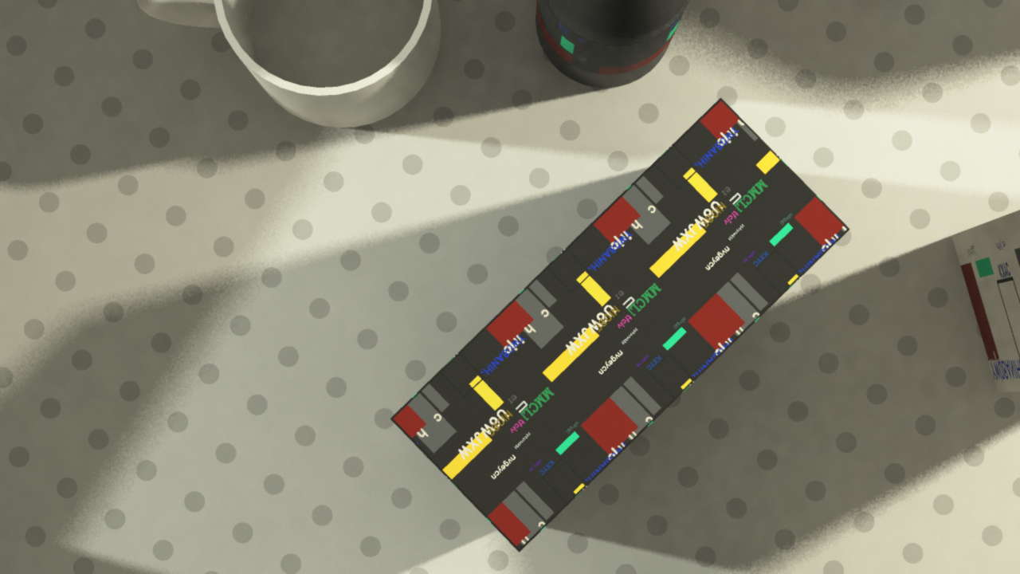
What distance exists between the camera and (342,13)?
963mm

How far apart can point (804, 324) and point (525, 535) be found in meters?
0.245

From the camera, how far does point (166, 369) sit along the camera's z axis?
37.76 inches

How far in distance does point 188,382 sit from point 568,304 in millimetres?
255

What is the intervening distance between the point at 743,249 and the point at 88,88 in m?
0.338

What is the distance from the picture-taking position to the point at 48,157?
96.4 cm

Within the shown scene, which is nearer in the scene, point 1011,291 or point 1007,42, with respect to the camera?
point 1011,291

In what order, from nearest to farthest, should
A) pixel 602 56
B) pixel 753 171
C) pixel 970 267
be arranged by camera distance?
pixel 753 171 → pixel 602 56 → pixel 970 267

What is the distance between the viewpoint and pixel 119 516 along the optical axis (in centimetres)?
95.6

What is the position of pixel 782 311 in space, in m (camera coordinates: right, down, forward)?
(0.117, 0.010, 0.960)

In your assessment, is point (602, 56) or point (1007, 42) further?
point (1007, 42)

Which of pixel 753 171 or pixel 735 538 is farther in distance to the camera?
pixel 735 538

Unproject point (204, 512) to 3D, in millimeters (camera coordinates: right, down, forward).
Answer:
(-130, 96, 956)

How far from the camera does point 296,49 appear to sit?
0.962m

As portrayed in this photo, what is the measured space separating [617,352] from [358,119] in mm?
229

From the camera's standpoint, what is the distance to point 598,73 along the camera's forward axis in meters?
0.924

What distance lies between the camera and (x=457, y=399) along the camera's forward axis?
76.0 cm

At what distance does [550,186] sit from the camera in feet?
3.159

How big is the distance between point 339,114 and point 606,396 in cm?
21.9

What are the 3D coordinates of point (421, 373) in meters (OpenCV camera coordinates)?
(-0.038, 0.037, 0.959)

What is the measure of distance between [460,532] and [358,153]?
168mm

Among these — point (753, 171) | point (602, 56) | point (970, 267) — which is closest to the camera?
point (753, 171)

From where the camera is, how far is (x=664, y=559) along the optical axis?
37.59 inches
